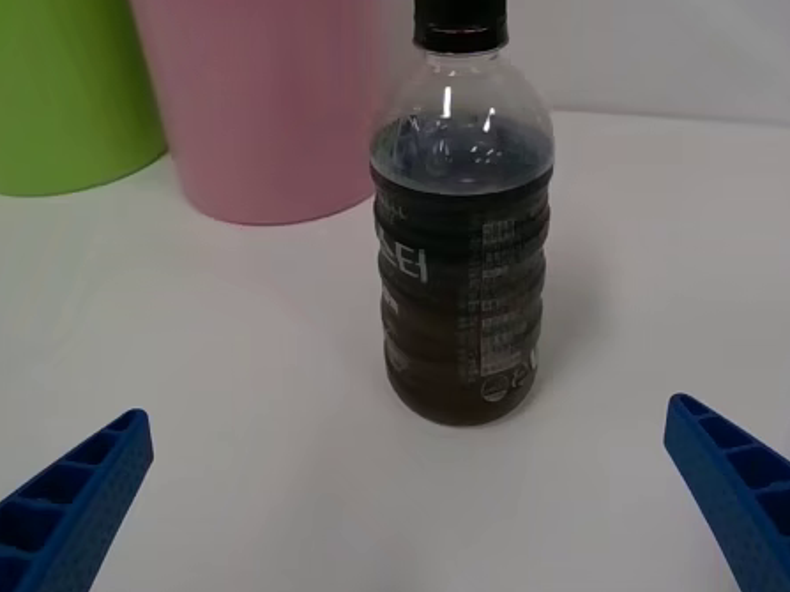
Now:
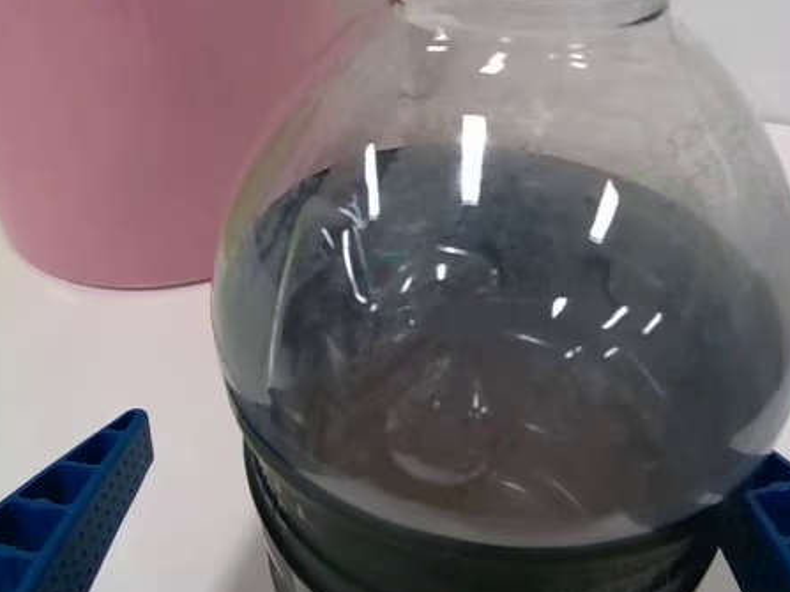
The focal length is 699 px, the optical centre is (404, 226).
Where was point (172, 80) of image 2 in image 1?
[300, 97]
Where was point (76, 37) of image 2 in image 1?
[252, 75]
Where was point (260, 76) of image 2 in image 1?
[346, 94]
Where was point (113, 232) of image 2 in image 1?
[260, 188]
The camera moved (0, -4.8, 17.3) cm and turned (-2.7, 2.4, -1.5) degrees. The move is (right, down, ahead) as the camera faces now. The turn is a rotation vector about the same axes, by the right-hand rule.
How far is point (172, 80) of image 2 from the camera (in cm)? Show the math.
In image 1: (300, 97)
Lens distortion: small
Corrected for the turn = (300, 97) rotated by (2.7, -2.4, 1.5) degrees = (273, 58)
Parallax in x = 273 − 172 = 101 px
Pixels from centre = 273 − 404 = -131 px
Depth = (focal length × move right − pixels from centre × move ahead) / parallax = (699 × 0 − (-131) × 17.3) / 101 = (0 − (-2266.3)) / 101 = 2266.3 / 101 = 22.4 cm
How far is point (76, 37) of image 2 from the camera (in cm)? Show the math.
In image 1: (252, 75)
Lens distortion: small
Corrected for the turn = (252, 75) rotated by (2.7, -2.4, 1.5) degrees = (224, 34)
Parallax in x = 224 − 76 = 148 px
Pixels from centre = 224 − 404 = -180 px
Depth = (focal length × move right − pixels from centre × move ahead) / parallax = (699 × 0 − (-180) × 17.3) / 148 = (0 − (-3114)) / 148 = 3114 / 148 = 21.0 cm
